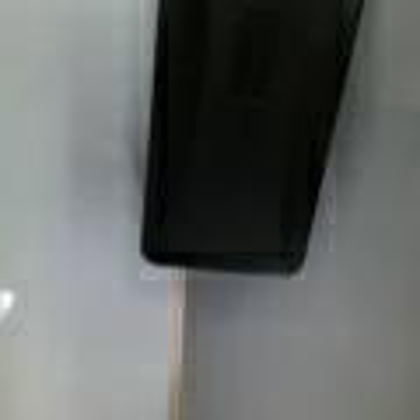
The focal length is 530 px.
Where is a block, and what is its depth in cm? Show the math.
Location: (250, 131)
Endpoints: (153, 125), (331, 139)
Size in pixels = √((331 − 153)² + (139 − 125)²) = 179 px
Actual size ≈ 4.7 cm
Distance from the camera = focal length × actual size / size in pixels = 530 × 4.7 / 179 = 13.9 cm
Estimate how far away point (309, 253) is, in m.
0.208
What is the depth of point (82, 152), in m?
0.174
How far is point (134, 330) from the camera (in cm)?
20.5
